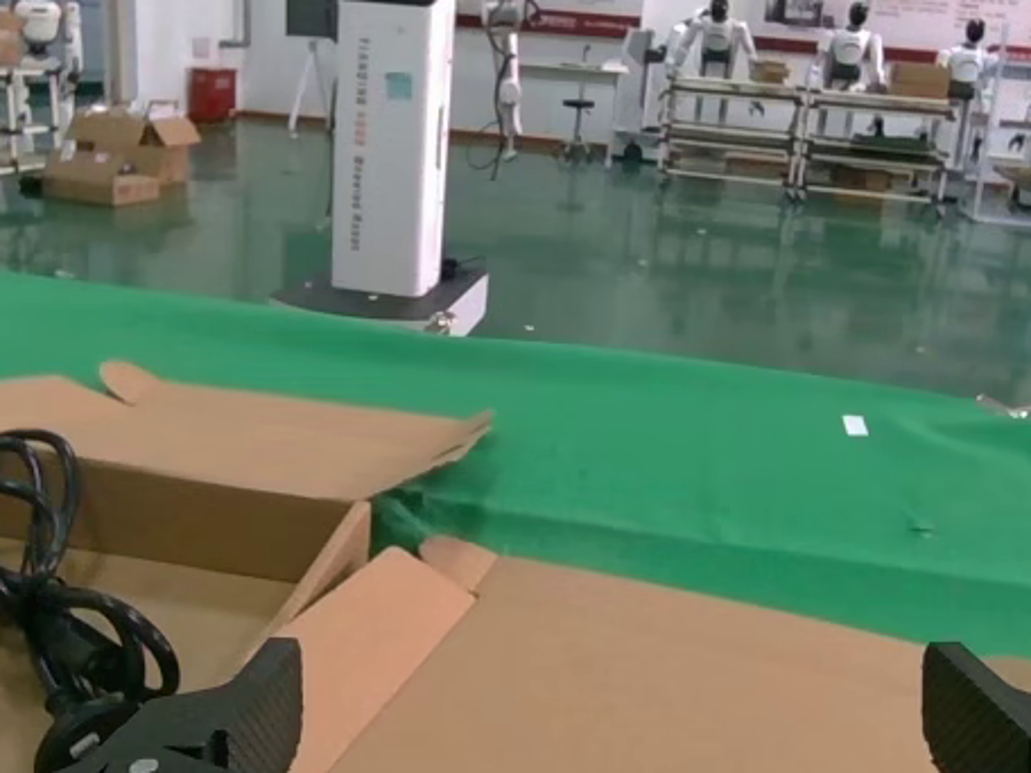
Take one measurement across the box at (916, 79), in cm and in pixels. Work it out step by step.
Actual size ≈ 37.1 cm
Edge pixels: (891, 77), (947, 83)
Apparent size = √((947 - 891)² + (83 - 77)²) = 56 px
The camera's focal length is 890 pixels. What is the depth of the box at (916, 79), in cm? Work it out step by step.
Depth = focal length · actual size / apparent size = 890 · 37.1 / 56 = 589.6 cm
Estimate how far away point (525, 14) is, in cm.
271.1
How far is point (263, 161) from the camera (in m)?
6.023
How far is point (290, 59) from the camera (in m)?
7.157
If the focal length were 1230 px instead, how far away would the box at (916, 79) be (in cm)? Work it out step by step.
Depth = focal length · actual size / apparent size = 1230 · 37.1 / 56 = 814.9 cm
